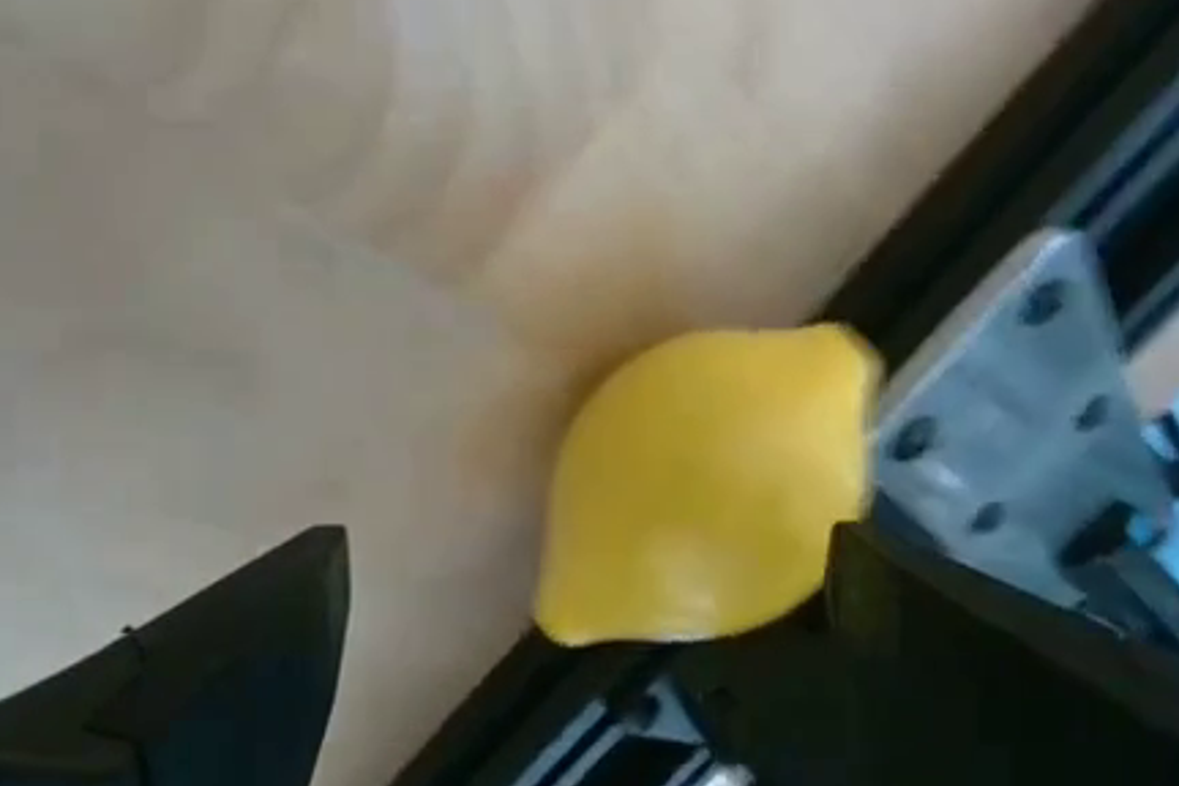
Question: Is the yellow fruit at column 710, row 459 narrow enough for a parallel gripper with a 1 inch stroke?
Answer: Nope.

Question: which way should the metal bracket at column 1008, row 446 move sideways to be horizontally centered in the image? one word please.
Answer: left

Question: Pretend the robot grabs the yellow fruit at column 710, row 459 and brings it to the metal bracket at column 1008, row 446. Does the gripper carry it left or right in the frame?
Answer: right

